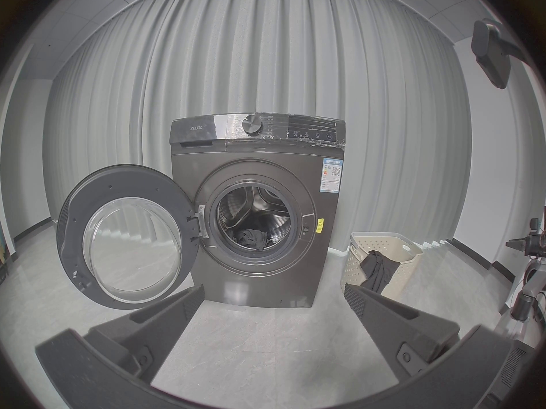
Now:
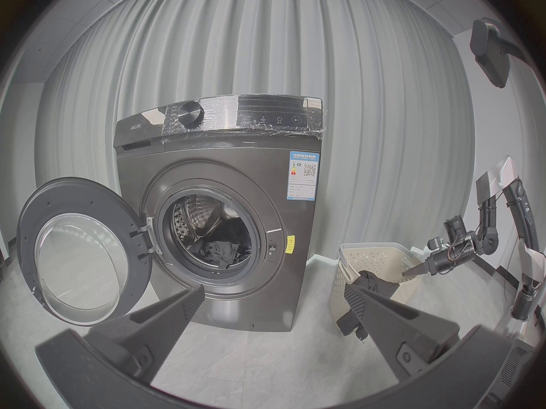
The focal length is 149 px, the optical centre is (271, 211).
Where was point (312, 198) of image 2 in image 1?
[337, 191]
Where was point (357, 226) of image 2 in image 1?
[363, 221]
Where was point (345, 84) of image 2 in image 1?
[354, 97]
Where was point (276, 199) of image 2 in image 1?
[311, 190]
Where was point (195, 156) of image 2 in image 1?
[254, 157]
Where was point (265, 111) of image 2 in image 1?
[308, 128]
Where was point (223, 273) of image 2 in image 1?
[258, 254]
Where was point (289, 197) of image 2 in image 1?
[321, 190]
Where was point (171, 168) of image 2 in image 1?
[230, 165]
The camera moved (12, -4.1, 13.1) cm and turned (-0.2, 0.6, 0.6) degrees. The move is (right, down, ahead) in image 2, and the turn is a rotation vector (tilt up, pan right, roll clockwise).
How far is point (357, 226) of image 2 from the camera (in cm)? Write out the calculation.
In image 1: (363, 221)
Lens distortion: too large to triangulate
Depth ≈ 99.2 cm
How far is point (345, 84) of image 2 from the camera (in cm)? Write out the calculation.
In image 1: (354, 97)
Lens distortion: too large to triangulate
Depth ≈ 69.1 cm
